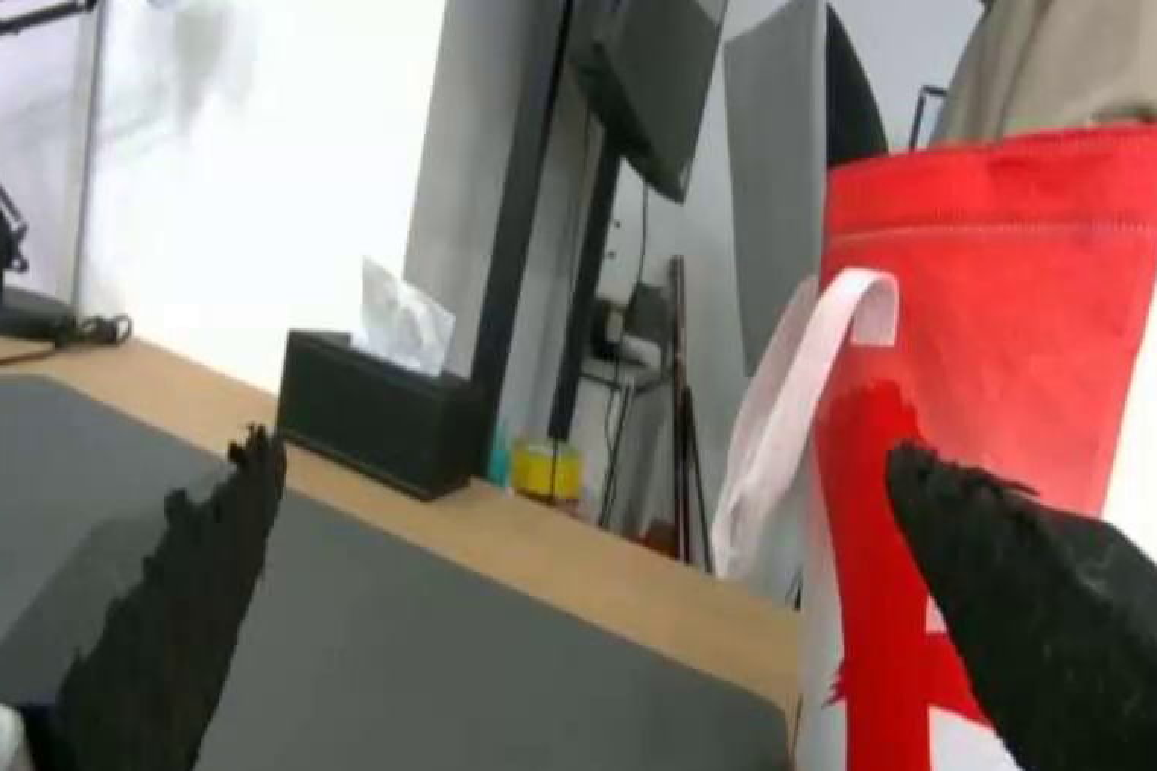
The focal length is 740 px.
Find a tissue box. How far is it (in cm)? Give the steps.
Pixel: (400, 426)
Edges: (283, 379), (483, 454)
Span in pixels = √((483 - 283)² + (454 - 379)²) = 214 px
Physical span ≈ 26.1 cm
Depth = focal length × physical span / span in pixels = 740 × 26.1 / 214 = 90.3 cm
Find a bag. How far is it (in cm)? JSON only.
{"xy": [1033, 307], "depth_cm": 24.4}
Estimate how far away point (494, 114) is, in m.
1.091
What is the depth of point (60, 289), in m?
1.106
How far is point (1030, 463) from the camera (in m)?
0.248
